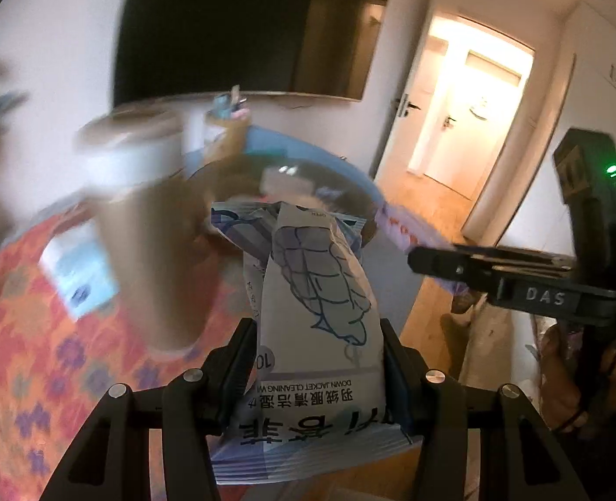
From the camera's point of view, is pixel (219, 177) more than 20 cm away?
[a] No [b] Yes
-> [b] Yes
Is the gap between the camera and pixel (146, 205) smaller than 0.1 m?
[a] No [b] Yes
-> [a] No
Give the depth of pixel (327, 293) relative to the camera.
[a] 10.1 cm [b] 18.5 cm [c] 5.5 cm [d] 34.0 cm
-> [a] 10.1 cm
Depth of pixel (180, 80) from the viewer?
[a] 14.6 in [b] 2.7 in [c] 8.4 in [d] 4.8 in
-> [a] 14.6 in
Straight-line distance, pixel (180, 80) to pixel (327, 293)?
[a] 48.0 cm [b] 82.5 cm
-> [a] 48.0 cm
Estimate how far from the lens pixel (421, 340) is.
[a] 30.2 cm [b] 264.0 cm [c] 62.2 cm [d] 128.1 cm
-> [d] 128.1 cm
